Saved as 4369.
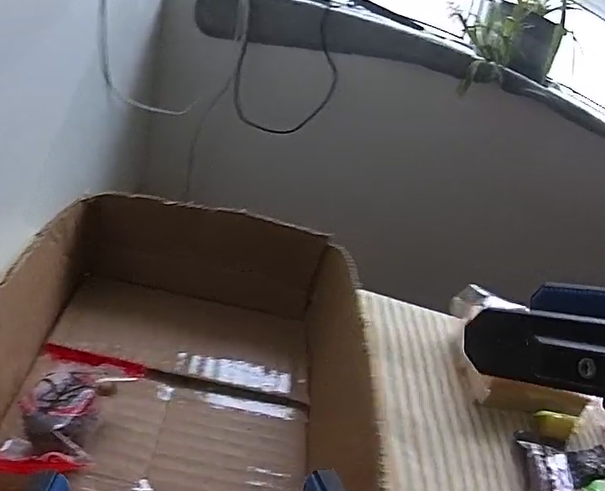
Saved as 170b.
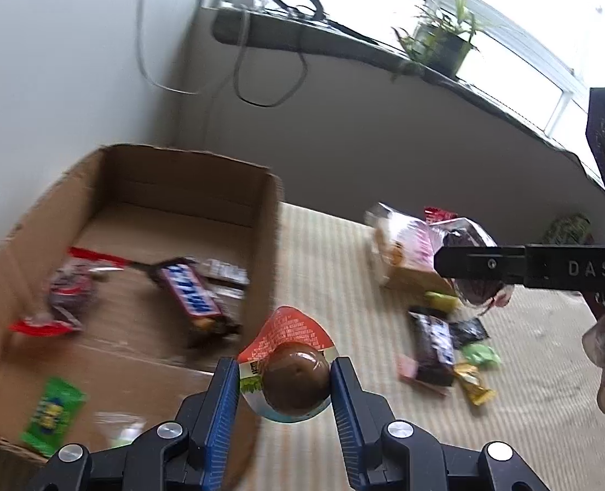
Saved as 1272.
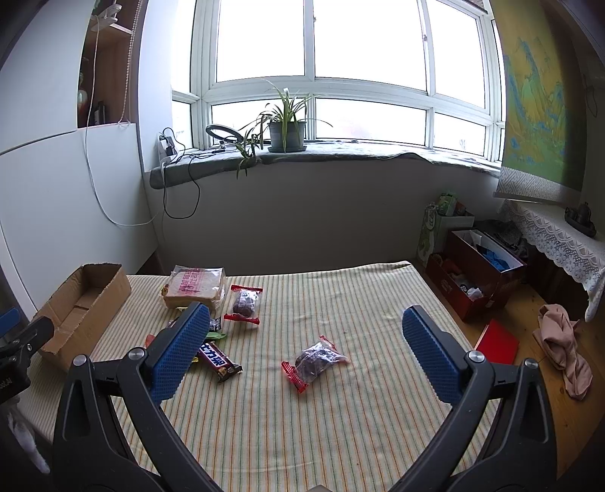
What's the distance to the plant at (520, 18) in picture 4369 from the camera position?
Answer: 65.3 centimeters, roughly.
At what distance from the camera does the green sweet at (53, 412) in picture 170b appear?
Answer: I'd estimate 12.8 centimeters.
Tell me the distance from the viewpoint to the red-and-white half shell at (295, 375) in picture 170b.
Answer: Depth: 10.3 centimeters.
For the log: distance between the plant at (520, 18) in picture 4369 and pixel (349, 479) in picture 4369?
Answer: I get 70.0 centimeters.
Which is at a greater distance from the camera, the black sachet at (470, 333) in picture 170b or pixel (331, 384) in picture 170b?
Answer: The black sachet at (470, 333) in picture 170b is the more distant one.
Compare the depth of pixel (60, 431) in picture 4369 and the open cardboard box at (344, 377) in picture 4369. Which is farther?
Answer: It's the open cardboard box at (344, 377) in picture 4369.
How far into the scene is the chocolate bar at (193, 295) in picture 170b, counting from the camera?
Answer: Depth: 20.8 centimeters.
